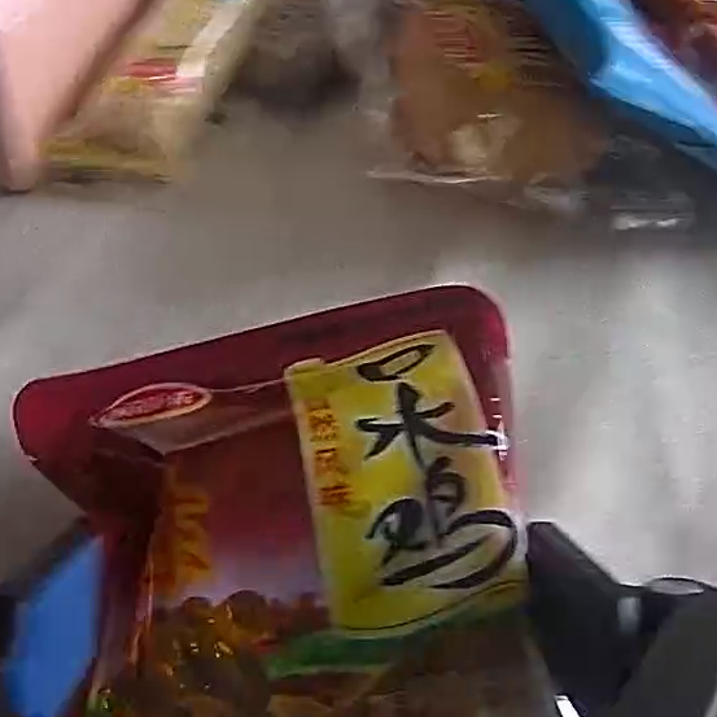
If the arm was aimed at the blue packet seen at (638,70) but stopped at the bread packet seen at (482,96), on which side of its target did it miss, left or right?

left

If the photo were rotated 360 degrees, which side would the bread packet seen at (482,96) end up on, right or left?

right

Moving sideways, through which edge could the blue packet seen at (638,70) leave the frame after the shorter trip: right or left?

right

